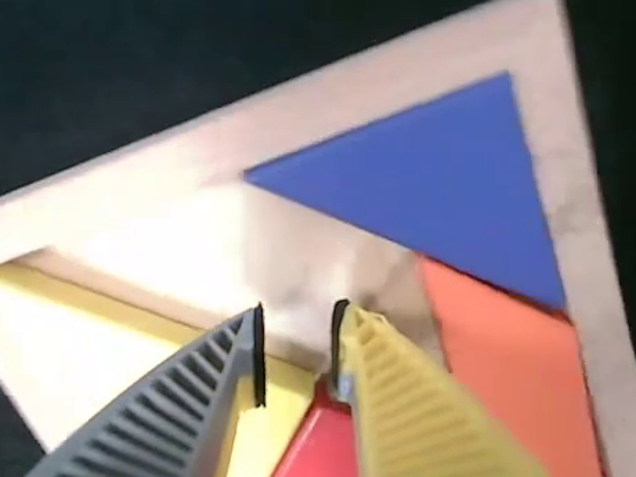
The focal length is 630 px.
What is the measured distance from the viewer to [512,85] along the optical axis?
0.106 metres

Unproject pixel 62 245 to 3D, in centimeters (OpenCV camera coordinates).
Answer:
(-4.9, 0.1, 11.9)

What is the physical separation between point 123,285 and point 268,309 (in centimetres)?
2.9

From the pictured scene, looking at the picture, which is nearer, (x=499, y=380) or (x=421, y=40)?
(x=421, y=40)

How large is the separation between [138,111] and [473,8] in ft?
0.195

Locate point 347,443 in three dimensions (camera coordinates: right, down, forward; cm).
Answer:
(0.6, 4.3, 13.3)

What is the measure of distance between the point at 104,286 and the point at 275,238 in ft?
0.117

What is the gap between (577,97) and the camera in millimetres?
107

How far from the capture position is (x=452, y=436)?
3.59 inches

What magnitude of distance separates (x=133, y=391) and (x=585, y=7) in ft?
0.312

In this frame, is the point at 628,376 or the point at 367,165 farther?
the point at 628,376

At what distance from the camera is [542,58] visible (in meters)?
0.104

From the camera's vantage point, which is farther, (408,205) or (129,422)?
(408,205)

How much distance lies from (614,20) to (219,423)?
0.301 feet

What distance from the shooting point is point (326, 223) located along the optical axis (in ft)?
0.389

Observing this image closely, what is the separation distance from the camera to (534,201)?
113mm

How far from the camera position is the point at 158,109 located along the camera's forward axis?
110 mm

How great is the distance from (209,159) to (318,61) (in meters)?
0.025

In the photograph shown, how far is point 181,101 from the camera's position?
0.110 meters

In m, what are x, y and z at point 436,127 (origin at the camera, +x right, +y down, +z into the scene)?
(0.020, -0.019, 0.108)

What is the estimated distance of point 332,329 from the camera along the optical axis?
123 millimetres
